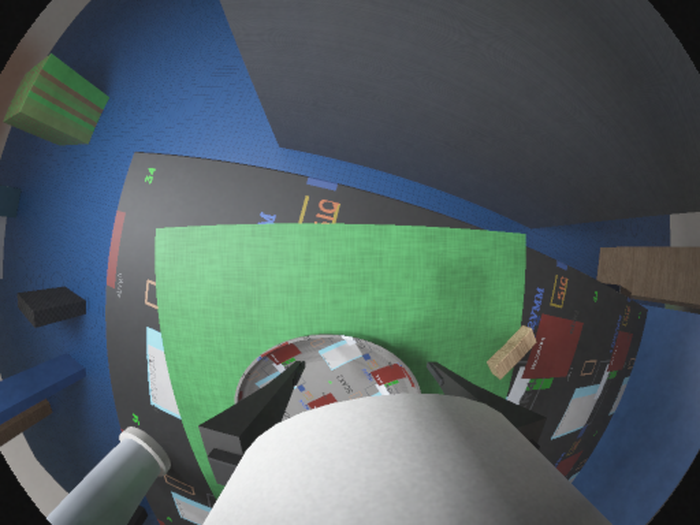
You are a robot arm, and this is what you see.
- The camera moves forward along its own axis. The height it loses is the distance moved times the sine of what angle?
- about 84 degrees
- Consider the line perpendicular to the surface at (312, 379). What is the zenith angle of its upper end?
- about 0 degrees
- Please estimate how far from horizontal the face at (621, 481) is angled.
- about 90 degrees
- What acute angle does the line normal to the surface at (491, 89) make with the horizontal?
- about 0 degrees
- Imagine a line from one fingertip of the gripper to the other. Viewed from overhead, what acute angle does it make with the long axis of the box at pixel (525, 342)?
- about 37 degrees
